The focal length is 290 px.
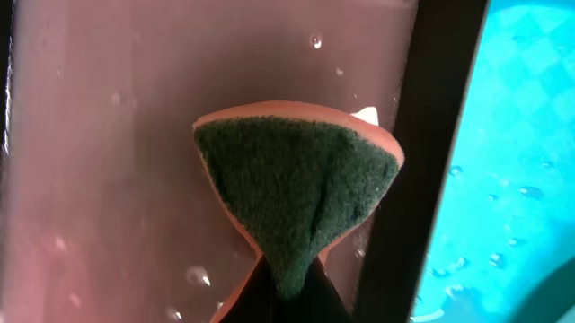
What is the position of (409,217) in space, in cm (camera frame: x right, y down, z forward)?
(4.4, 2.0, 10.7)

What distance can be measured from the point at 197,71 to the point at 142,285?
0.106 meters

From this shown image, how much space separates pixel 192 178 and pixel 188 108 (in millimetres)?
32

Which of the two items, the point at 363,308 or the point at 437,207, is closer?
the point at 437,207

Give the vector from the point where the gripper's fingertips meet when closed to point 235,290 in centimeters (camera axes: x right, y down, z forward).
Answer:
(-2.4, 2.8, 4.4)

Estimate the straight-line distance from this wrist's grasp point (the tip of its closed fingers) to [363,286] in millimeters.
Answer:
55

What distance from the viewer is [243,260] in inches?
5.47

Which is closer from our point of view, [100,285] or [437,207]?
[437,207]

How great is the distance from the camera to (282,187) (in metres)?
0.076

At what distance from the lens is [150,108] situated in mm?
131

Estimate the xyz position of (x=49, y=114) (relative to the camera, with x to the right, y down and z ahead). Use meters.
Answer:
(-0.109, -0.022, 0.132)

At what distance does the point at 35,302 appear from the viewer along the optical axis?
0.143 m

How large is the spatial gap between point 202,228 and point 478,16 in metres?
0.134

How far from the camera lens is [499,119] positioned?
0.129 m

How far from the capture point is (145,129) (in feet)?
0.435

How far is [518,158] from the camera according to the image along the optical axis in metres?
0.131

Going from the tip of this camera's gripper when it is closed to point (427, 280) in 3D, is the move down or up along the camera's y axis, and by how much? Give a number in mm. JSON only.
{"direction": "down", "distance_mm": 23}

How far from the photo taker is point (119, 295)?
0.142 m

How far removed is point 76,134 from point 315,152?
0.119 m

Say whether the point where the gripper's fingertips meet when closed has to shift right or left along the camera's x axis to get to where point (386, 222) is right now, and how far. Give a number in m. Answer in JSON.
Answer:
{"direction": "right", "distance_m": 0.042}

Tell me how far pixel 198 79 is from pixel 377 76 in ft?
0.260

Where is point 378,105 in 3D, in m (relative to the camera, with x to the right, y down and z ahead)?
(0.040, -0.025, 0.129)

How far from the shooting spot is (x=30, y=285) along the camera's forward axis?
142 millimetres

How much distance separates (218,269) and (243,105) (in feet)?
0.258
